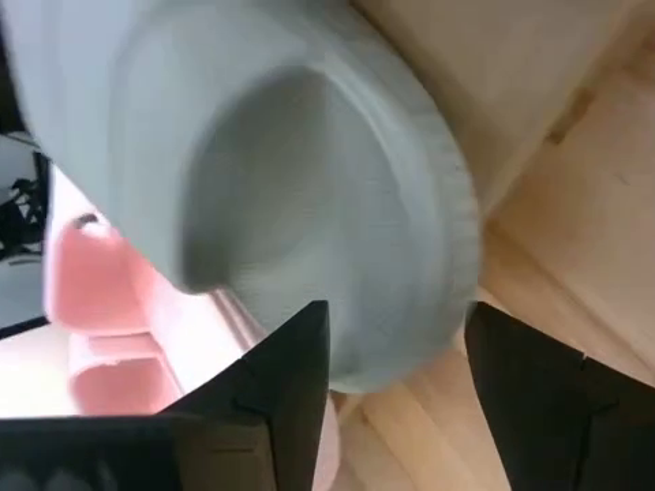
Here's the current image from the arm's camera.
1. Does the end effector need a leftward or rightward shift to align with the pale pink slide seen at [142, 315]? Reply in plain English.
Compared with the jaws, the pale pink slide seen at [142, 315] is off to the left.
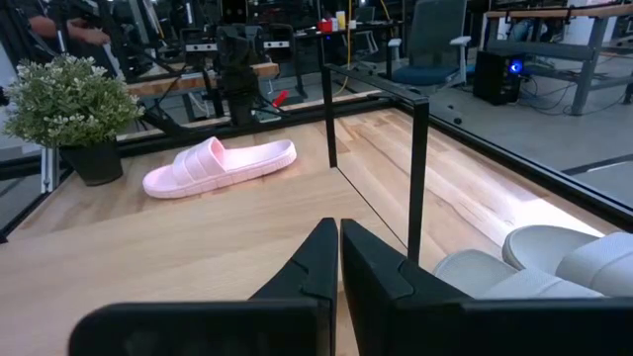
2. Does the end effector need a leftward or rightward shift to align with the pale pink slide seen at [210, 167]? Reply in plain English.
Compared with the jaws, the pale pink slide seen at [210, 167] is off to the left.
